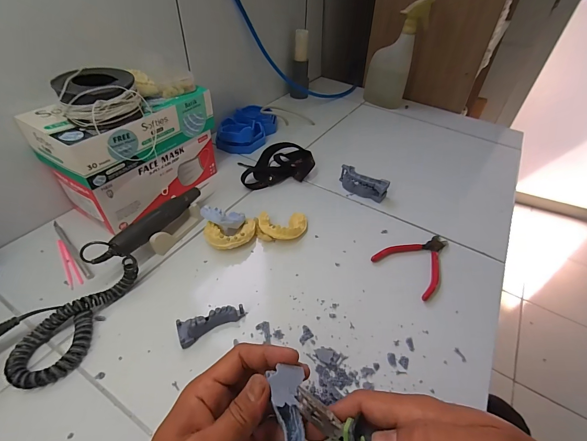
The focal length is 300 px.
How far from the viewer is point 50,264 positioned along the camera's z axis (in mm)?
395

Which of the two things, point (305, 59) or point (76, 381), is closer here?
point (76, 381)

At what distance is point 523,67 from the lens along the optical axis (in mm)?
1207

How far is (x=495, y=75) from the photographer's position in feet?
4.189

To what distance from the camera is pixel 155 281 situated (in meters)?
0.386

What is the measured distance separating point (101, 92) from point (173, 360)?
0.978 ft

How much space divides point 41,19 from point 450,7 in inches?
29.74

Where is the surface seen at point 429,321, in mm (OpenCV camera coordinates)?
(162, 120, 352)

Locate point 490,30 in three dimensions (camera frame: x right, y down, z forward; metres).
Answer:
(0.426, -0.410, 0.639)

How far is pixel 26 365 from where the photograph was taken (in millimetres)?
302

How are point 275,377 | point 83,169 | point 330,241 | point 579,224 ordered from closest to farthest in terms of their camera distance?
point 275,377
point 83,169
point 330,241
point 579,224

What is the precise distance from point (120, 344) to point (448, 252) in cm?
42.9

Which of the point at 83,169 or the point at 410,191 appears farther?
the point at 410,191

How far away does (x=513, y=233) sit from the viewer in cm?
175.0

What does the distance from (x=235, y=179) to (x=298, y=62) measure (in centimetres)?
40.0

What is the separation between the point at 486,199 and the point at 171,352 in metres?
0.614

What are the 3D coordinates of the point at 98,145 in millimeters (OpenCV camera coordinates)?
(-222, -85, 354)

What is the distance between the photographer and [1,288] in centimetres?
36.8

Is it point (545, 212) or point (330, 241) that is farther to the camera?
point (545, 212)

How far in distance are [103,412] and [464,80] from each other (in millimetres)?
906

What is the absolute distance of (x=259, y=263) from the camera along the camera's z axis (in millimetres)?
409

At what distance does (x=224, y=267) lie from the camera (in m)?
0.403

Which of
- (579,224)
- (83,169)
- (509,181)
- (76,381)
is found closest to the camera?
(76,381)
